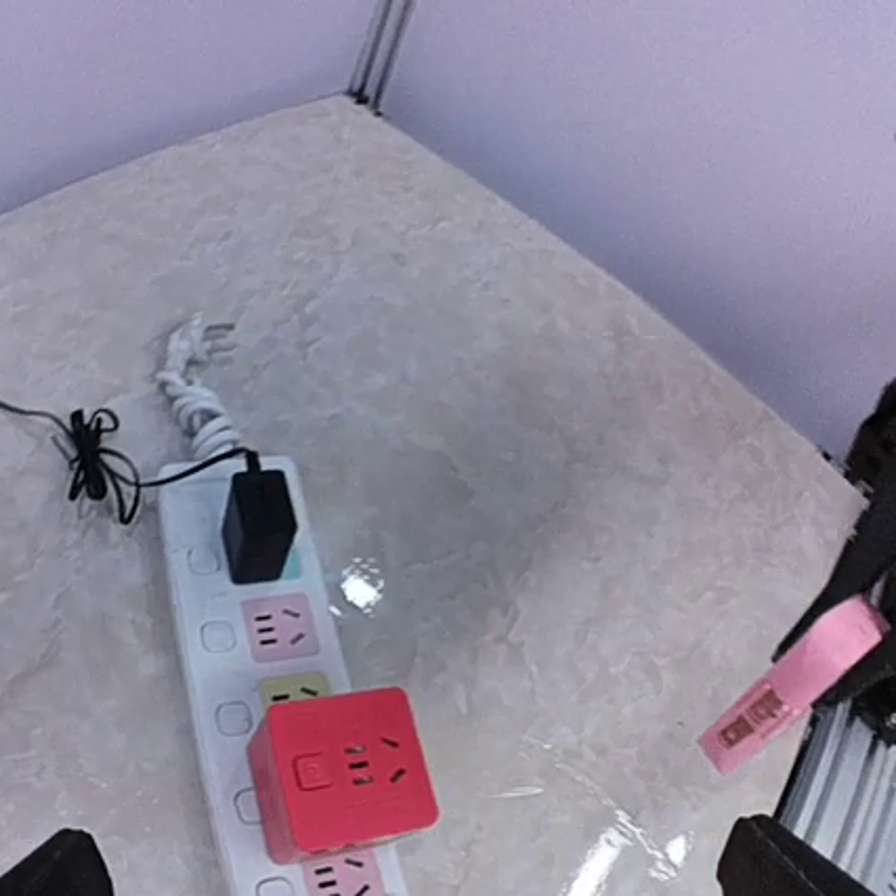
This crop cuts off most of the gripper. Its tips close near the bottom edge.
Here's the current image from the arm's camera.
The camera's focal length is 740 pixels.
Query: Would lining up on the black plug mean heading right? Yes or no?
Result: No.
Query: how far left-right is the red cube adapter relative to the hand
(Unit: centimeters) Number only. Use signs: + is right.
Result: -2.5
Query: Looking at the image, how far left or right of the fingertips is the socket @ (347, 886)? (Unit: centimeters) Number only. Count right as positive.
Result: -2.5
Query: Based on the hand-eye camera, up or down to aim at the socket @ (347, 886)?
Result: down
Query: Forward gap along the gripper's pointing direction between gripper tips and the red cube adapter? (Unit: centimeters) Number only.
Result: 13.9
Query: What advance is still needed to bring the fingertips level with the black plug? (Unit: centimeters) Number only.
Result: 23.2
